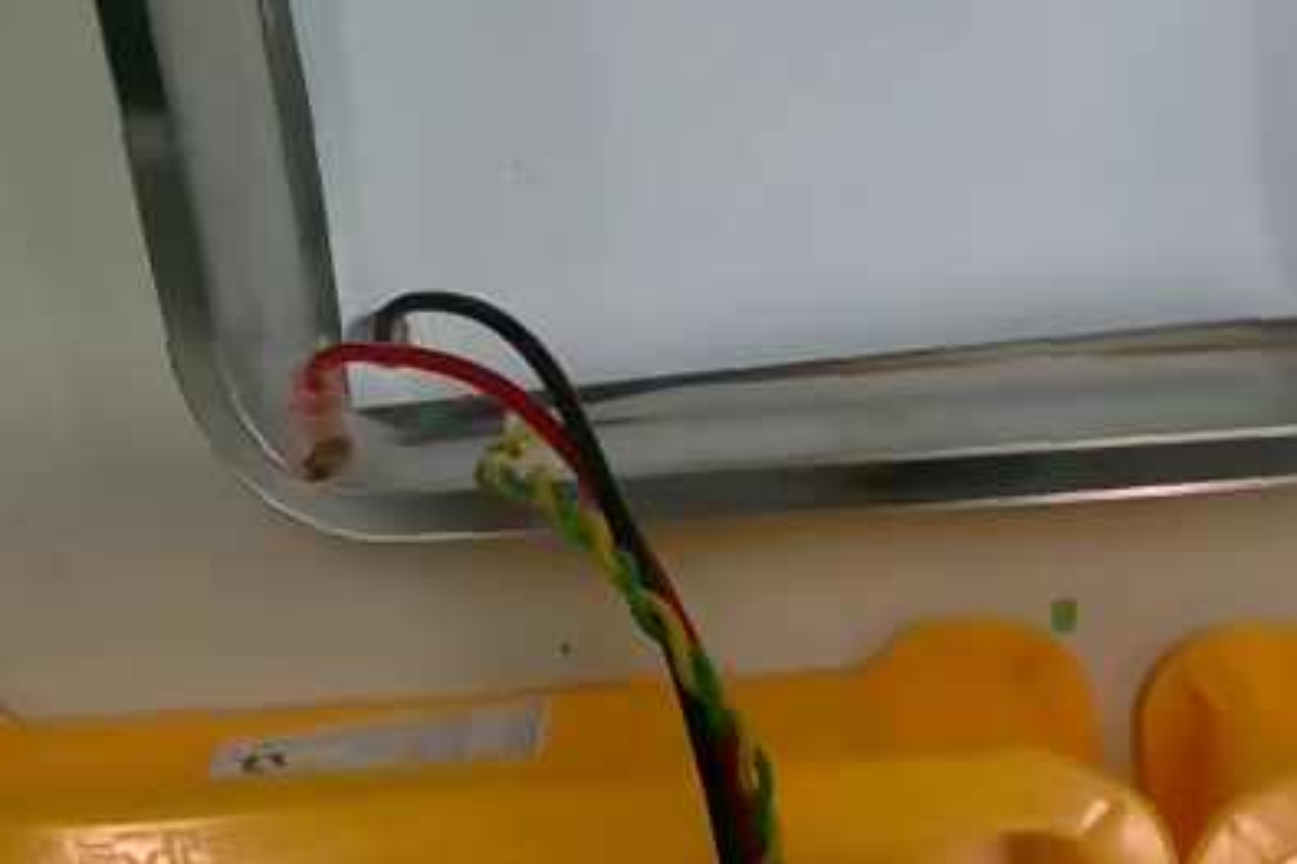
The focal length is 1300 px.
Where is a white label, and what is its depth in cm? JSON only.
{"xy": [523, 724], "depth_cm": 27.6}
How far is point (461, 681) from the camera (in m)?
0.30
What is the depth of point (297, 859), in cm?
23.5
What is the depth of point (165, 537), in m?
0.30
